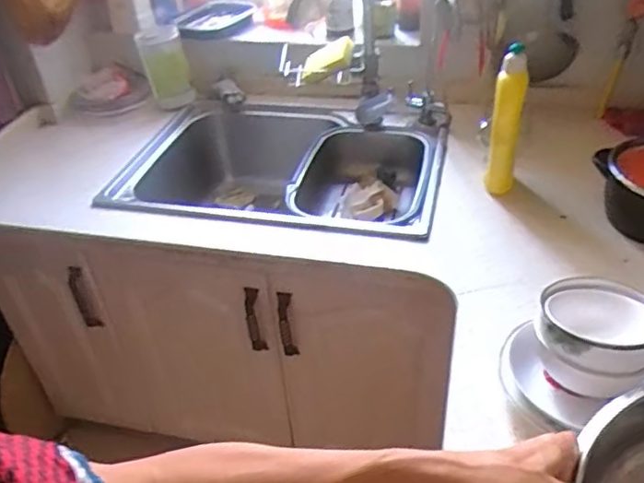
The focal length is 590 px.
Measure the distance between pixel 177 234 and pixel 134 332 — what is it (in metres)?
0.383

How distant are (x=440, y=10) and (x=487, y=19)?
10.2 centimetres

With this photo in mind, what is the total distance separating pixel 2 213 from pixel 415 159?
2.644 feet

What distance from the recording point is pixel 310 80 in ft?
4.038

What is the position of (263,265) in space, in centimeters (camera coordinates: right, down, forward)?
(-9.7, 3.9, 99.5)

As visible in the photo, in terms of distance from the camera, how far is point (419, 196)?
1.060 metres

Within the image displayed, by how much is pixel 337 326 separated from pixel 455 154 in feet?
1.368

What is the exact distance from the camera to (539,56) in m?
1.199

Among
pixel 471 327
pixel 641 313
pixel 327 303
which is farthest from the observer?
pixel 327 303

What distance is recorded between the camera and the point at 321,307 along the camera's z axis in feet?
3.486

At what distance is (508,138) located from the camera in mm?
1002

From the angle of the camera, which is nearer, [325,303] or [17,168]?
[325,303]

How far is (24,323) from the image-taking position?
1.338 m

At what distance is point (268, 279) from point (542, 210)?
0.479m

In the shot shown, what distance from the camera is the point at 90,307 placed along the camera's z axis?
4.019ft

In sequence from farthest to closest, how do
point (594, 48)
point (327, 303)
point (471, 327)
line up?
1. point (594, 48)
2. point (327, 303)
3. point (471, 327)

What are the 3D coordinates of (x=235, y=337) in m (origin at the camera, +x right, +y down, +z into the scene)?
(-0.172, 0.192, 1.182)

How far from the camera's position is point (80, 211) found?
3.568 feet

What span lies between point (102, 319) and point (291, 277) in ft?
1.650

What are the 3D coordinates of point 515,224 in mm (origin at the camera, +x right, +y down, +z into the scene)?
(317, -28, 972)

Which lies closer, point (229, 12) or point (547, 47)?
point (547, 47)

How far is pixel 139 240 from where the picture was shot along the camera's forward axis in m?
1.035

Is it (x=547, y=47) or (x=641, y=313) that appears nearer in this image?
(x=641, y=313)
